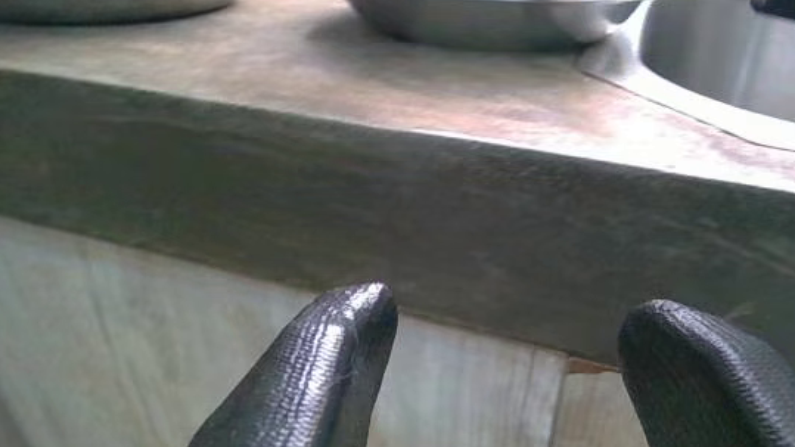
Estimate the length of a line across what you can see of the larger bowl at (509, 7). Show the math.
Physical span ≈ 14.4 cm
Edge pixels: (348, 0), (631, 13)
Span in pixels = √((631 − 348)² + (13 − 0)²) = 283 px
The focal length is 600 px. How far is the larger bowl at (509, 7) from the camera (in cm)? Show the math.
Depth = focal length × physical span ÷ span in pixels = 600 × 14.4 ÷ 283 = 30.5 cm
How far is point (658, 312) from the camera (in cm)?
9.5
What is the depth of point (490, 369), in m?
0.271
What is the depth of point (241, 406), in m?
0.065
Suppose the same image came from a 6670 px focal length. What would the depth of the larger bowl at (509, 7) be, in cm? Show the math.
Depth = focal length × physical span ÷ span in pixels = 6670 × 14.4 ÷ 283 = 339.4 cm
